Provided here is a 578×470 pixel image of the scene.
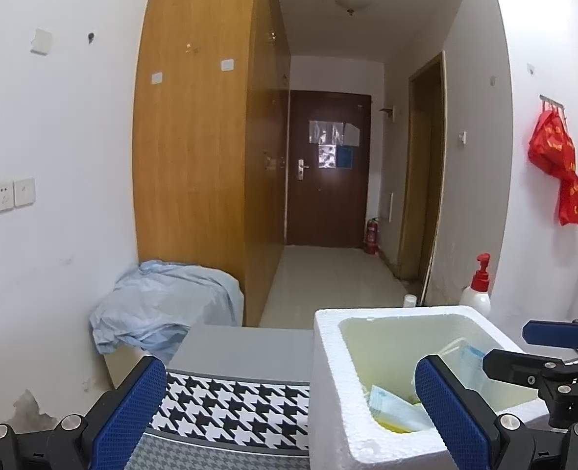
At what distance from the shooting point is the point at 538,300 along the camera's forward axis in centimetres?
125.2

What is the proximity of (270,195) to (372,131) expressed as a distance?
79.73 inches

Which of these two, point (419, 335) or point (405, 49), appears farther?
point (405, 49)

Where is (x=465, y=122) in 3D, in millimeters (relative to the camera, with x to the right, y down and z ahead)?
(1100, -742, 1585)

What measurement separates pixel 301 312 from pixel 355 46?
3026 millimetres

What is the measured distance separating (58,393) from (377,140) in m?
3.937

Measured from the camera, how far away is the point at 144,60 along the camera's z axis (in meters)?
1.230

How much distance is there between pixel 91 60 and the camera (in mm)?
888

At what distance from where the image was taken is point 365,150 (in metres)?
3.688

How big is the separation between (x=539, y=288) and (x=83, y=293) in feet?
7.367

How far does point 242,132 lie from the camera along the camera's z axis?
1303 mm

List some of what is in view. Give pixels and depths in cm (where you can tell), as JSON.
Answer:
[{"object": "white foam box", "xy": [351, 443], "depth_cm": 12.4}, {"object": "mask", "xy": [469, 355]}]

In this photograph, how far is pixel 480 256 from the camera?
35.4 cm

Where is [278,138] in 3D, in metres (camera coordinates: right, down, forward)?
(-0.100, -0.926, 2.789)

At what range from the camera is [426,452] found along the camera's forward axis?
113 mm

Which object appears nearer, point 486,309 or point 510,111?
point 486,309

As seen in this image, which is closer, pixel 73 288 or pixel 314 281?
pixel 73 288

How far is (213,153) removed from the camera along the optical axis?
133.2cm
